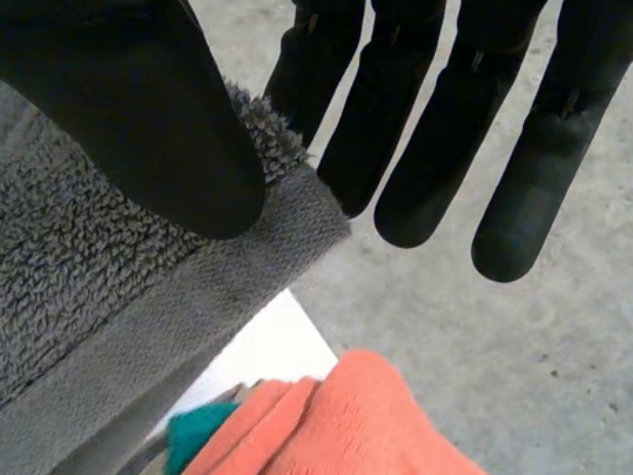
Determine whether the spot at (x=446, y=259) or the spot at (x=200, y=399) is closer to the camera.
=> The spot at (x=200, y=399)
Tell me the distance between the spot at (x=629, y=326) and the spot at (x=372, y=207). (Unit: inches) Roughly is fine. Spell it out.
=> Twelve inches
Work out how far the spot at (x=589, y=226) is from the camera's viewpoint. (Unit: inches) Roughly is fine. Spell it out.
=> Twenty-two inches
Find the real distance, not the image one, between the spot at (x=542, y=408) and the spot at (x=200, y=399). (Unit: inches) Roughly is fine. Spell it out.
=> Sixteen inches
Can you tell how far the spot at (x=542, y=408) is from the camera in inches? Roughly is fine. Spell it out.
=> Twenty-four inches
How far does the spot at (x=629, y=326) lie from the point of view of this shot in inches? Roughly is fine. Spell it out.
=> Twenty-two inches
